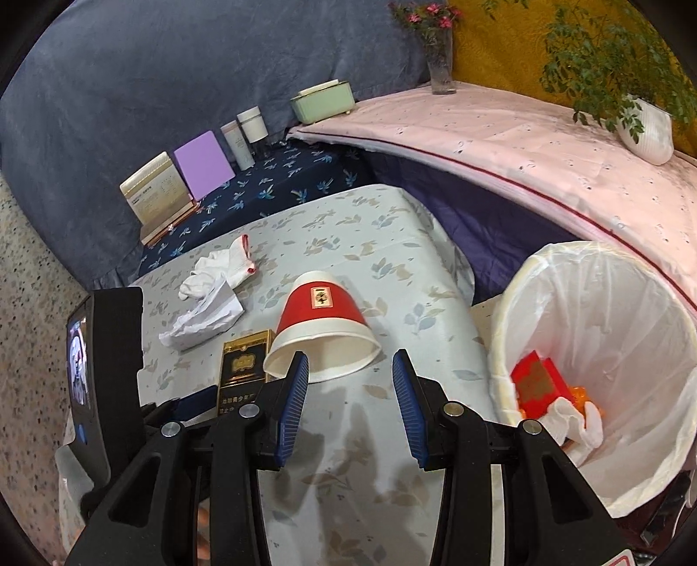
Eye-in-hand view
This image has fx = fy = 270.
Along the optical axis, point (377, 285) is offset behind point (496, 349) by 8.9 cm.
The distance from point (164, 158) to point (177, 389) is 83.7 cm.
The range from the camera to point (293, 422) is 8.7 cm.
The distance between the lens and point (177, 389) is 23.3 cm.
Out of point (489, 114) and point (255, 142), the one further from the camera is point (255, 142).
